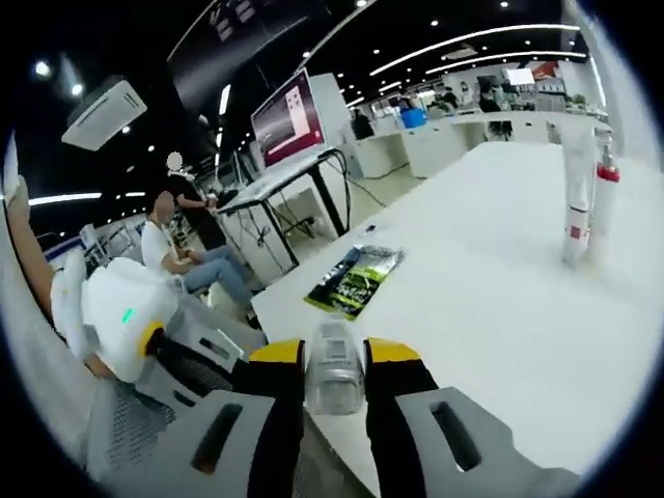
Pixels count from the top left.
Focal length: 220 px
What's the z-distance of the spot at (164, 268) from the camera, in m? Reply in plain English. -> Somewhere near 1.097 m.
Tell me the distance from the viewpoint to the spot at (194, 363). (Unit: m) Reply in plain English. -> The spot at (194, 363) sits about 0.121 m away.
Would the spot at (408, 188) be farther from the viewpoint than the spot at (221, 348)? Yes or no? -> Yes.
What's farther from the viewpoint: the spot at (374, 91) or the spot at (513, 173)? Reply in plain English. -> That's the spot at (374, 91).
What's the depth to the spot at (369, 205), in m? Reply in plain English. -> Around 2.747 m.
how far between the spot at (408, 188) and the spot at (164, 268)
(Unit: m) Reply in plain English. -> It's about 2.838 m.
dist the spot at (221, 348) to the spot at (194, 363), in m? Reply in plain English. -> My estimate is 0.031 m.
